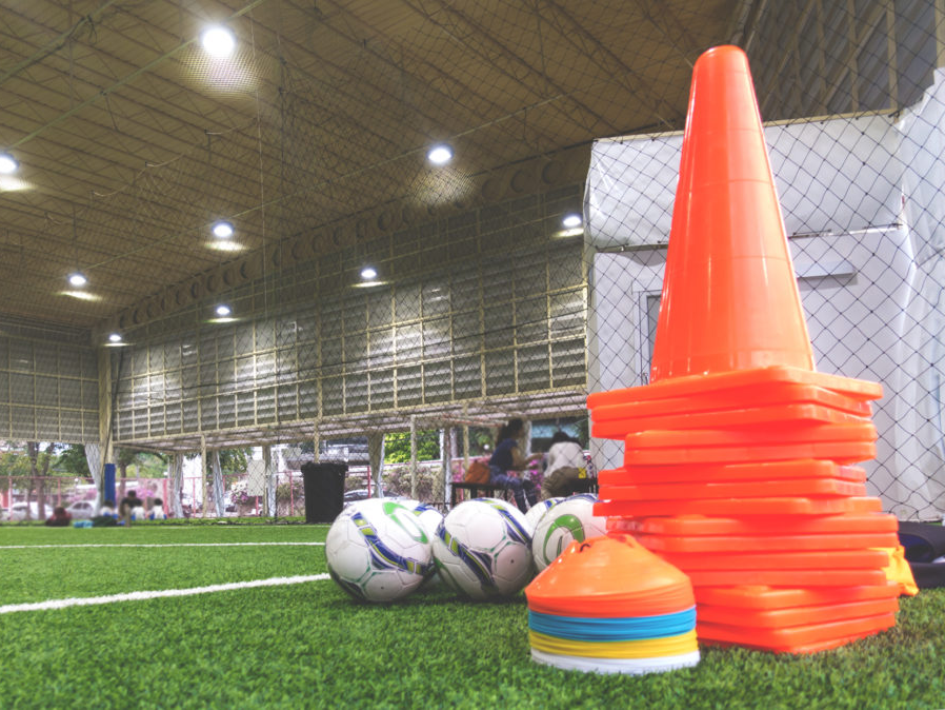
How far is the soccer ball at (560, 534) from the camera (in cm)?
291.0
